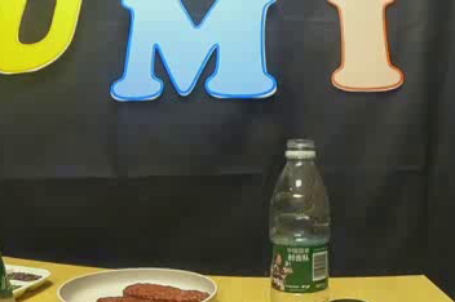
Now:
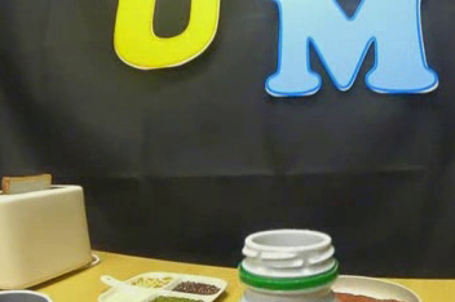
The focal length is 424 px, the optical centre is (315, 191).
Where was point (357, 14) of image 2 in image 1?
[204, 22]
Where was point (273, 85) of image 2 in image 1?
[117, 90]
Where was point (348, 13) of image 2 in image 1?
[195, 21]
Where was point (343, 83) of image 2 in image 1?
[183, 88]
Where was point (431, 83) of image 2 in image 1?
[269, 88]
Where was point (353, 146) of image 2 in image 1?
[188, 150]
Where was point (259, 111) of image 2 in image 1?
[105, 115]
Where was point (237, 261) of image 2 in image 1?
[80, 264]
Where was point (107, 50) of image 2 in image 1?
out of view
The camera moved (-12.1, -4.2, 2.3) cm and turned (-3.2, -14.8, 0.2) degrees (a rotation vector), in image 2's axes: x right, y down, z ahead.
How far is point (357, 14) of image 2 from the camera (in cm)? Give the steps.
Same point in image 1: (204, 22)
Lens distortion: too large to triangulate
Depth by eye ≈ 87.6 cm
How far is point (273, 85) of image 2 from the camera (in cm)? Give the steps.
Same point in image 1: (117, 90)
Lens distortion: too large to triangulate
Depth by eye ≈ 91.5 cm
